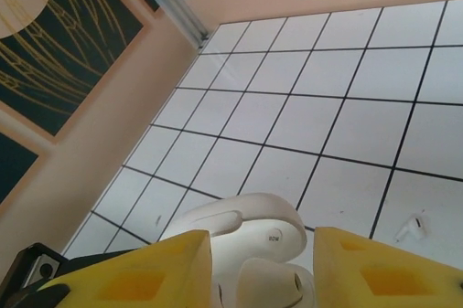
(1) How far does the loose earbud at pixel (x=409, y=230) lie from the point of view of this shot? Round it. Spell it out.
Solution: Thirty-eight centimetres
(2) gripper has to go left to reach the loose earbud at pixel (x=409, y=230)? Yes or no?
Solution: No
